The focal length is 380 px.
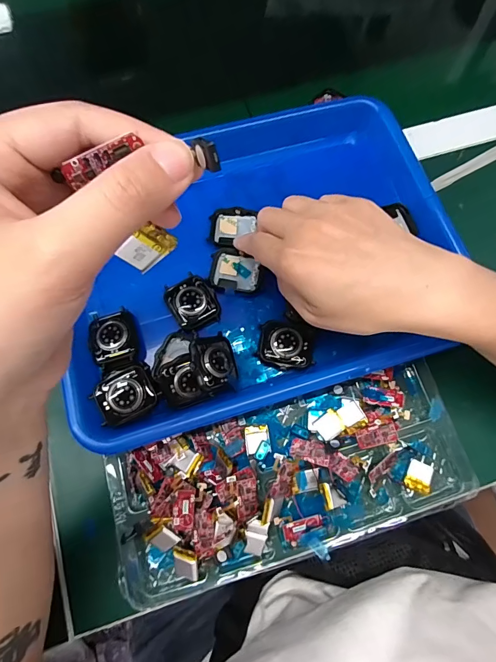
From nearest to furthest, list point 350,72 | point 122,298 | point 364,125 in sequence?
point 122,298, point 364,125, point 350,72

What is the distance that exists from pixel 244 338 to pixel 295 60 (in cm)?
108.3

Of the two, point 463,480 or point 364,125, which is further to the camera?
point 364,125

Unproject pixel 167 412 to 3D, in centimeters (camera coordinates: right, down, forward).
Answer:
(-6.1, 6.1, 28.5)

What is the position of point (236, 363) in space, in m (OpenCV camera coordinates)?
(-0.009, 0.026, 0.299)

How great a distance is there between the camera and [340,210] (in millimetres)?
239

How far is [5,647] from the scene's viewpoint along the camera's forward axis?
0.186m

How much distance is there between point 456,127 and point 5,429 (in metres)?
0.540

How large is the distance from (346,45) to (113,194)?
47.89 inches

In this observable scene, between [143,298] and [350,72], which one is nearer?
[143,298]

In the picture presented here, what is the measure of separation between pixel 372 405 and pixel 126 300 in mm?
219

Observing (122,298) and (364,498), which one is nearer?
(364,498)

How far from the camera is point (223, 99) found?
1.097m

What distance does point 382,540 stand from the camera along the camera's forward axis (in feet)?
1.181

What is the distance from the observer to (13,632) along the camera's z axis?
7.41 inches

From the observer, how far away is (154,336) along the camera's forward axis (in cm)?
32.5

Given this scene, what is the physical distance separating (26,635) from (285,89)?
127.5 centimetres

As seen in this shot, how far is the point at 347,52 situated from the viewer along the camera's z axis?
3.419ft

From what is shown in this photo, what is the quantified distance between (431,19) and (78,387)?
1215 mm

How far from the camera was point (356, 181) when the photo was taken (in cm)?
35.3

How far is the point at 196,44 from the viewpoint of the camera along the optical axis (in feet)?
3.307

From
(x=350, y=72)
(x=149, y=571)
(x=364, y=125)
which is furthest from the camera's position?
(x=350, y=72)

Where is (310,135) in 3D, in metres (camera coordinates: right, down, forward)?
(0.060, -0.188, 0.364)
